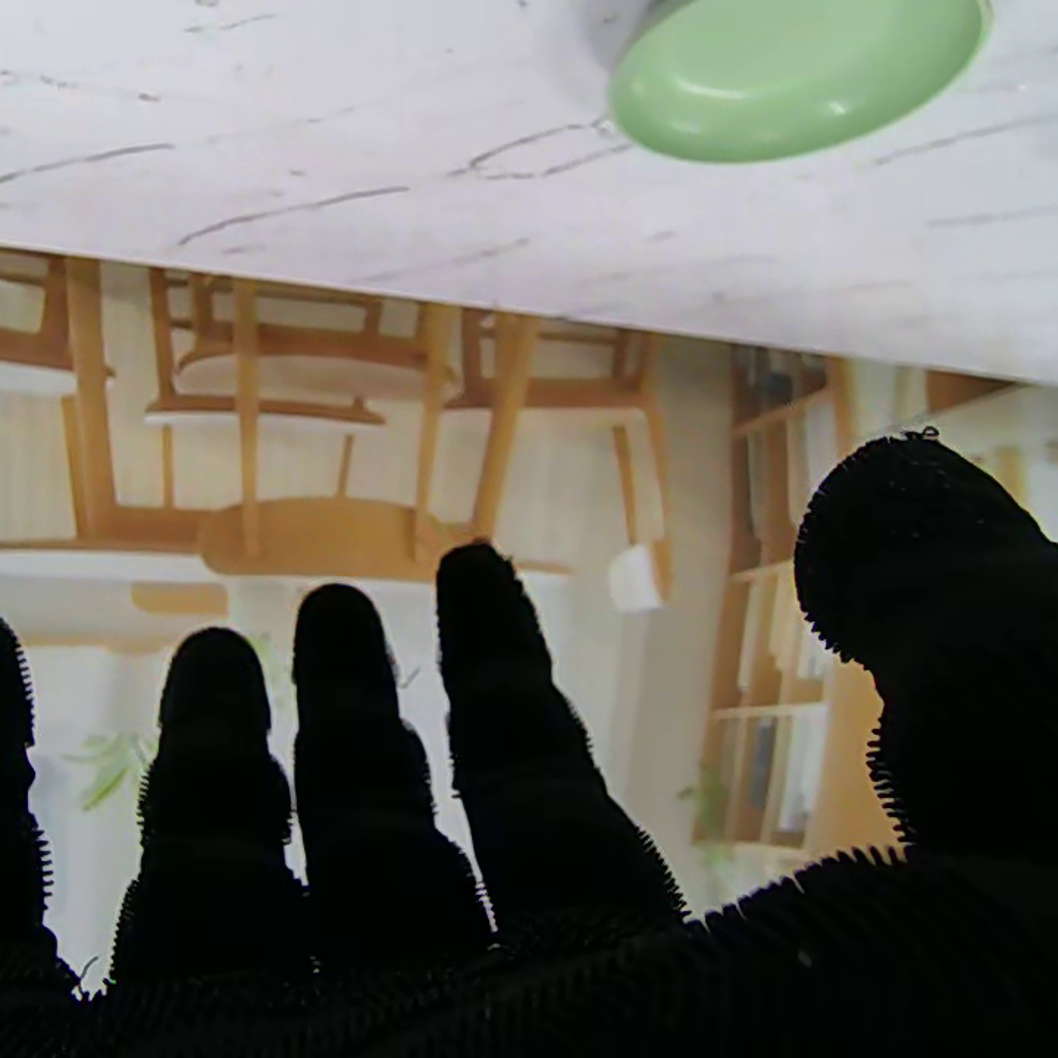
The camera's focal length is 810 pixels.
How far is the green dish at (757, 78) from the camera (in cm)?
24.1
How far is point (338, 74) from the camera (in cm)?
26.5
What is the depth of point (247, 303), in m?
0.52
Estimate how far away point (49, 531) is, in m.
0.51
